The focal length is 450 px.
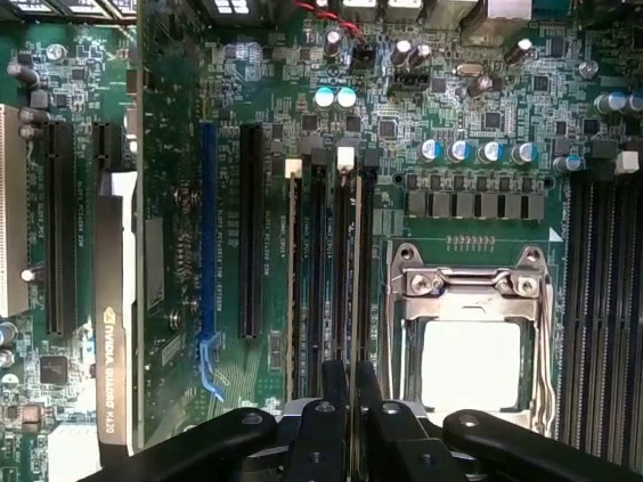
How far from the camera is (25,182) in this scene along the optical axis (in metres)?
0.185

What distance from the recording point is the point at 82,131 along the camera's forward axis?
7.44 inches

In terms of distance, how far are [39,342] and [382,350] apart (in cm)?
15.1

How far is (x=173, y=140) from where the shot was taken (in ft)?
0.477

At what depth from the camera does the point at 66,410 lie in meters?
0.196

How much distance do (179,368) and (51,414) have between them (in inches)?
3.37

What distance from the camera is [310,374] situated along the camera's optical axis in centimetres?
19.5

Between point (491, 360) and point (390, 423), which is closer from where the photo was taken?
point (390, 423)

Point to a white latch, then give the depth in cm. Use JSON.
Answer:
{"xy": [346, 158], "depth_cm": 17.5}

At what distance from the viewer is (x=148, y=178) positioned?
0.414ft

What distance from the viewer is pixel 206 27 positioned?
18.7cm

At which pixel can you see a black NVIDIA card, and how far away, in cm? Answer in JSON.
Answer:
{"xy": [112, 335], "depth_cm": 12.5}

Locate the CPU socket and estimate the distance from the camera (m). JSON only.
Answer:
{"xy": [469, 353], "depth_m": 0.194}

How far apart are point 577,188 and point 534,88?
4.7 cm

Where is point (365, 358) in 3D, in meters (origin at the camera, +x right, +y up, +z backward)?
(0.019, -0.051, -0.196)

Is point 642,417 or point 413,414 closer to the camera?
point 413,414

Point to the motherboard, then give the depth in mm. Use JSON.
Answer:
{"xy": [178, 130], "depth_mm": 150}

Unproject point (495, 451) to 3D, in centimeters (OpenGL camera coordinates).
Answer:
(3.6, -4.4, -9.3)

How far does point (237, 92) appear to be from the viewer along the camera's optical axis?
190 millimetres

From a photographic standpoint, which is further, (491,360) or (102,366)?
(491,360)

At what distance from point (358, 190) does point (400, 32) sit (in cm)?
7.1
